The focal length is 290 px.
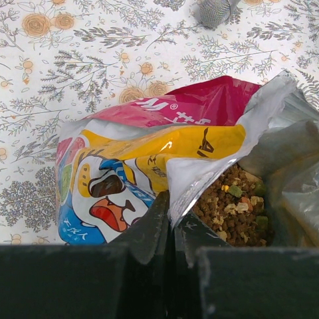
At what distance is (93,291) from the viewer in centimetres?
3.1

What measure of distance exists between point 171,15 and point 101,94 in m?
0.177

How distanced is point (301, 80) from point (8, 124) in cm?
45.7

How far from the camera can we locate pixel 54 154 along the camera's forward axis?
39.9 centimetres

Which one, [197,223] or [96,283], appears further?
[197,223]

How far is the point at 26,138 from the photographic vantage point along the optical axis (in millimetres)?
400

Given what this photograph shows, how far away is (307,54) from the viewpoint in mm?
477

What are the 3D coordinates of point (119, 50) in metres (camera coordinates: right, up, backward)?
(-0.060, 0.167, -0.441)

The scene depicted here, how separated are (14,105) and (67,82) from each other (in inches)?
3.09

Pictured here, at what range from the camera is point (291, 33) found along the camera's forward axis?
482mm

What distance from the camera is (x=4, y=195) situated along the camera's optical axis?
0.382m

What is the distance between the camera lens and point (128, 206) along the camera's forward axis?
18.8cm

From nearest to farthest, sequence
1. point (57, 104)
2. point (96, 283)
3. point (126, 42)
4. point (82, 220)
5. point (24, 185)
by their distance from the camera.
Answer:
point (96, 283)
point (82, 220)
point (24, 185)
point (57, 104)
point (126, 42)

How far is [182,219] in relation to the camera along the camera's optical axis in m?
0.103

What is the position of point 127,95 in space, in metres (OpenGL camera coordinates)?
(-0.046, 0.095, -0.427)

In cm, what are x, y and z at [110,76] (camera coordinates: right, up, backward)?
(-7.3, 12.4, -43.1)

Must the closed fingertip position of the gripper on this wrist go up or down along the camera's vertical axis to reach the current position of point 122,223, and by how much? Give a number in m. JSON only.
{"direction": "down", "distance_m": 0.023}

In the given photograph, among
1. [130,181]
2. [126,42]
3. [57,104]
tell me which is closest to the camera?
[130,181]

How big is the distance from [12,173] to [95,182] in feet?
0.801

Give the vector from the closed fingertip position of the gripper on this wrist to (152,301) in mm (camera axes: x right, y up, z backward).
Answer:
(-8, -8, 93)

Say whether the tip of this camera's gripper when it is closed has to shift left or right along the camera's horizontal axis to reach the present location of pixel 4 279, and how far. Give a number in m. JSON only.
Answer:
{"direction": "left", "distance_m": 0.024}

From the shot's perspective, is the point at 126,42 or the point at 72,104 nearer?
the point at 72,104

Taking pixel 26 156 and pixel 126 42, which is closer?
pixel 26 156

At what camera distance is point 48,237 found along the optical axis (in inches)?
14.82

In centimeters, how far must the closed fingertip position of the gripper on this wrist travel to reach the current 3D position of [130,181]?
4.4

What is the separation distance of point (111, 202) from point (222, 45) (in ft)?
1.211

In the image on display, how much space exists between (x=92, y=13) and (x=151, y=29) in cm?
9.4
